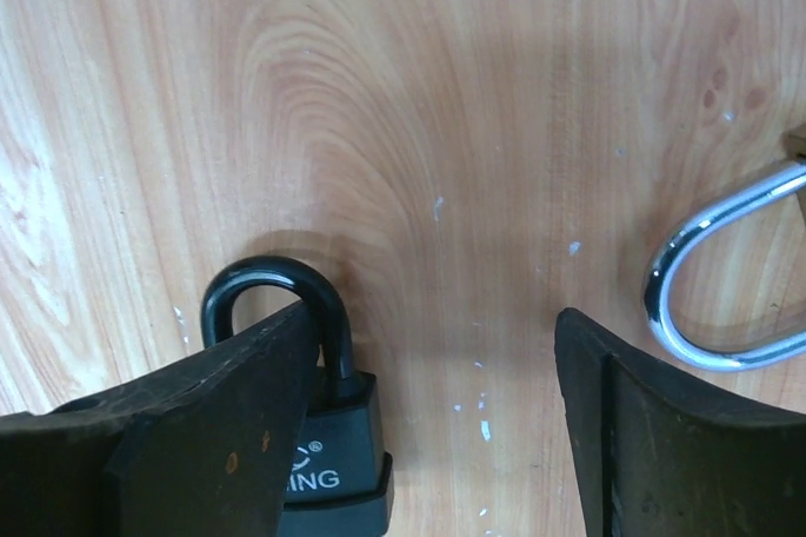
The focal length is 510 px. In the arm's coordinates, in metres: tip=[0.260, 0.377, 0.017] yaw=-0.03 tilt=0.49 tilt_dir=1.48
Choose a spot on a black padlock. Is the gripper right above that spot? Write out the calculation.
Black padlock: at (338, 492)
Spot straight below the gripper: (436, 309)
Error right in the picture ≈ -0.030 m
Error up in the picture ≈ -0.046 m
Picture right, in the arm's axes = (cos(yaw), sin(yaw)) = (cos(-0.03), sin(-0.03)) = (1.000, -0.030)
Picture up, in the arm's axes = (-sin(yaw), cos(yaw)) = (0.030, 1.000)
Move = error right × picture right + error up × picture up = -0.030 × (1.000, -0.030) + (-0.046) × (0.030, 1.000) = (-0.031, -0.045) m
Target = tip + move = (0.260, 0.377) + (-0.031, -0.045) = (0.229, 0.332) m
Distance to move = √((-0.031)² + (-0.045)²) = 0.055 m
Lined up (within 0.02 m)? 0.055 ≥ 0.02, so no
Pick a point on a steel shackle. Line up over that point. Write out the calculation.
Steel shackle: at (795, 174)
Spot straight below the gripper: (436, 309)
Error right in the picture ≈ 0.090 m
Error up in the picture ≈ 0.042 m
Picture right, in the arm's axes = (cos(yaw), sin(yaw)) = (cos(-0.03), sin(-0.03)) = (1.000, -0.030)
Picture up, in the arm's axes = (-sin(yaw), cos(yaw)) = (0.030, 1.000)
Move = error right × picture right + error up × picture up = 0.090 × (1.000, -0.030) + 0.042 × (0.030, 1.000) = (0.091, 0.039) m
Target = tip + move = (0.260, 0.377) + (0.091, 0.039) = (0.351, 0.416) m
Distance to move = √(0.091² + 0.039²) = 0.099 m
Lined up before moving (within 0.02 m)? 0.099 ≥ 0.02, so no
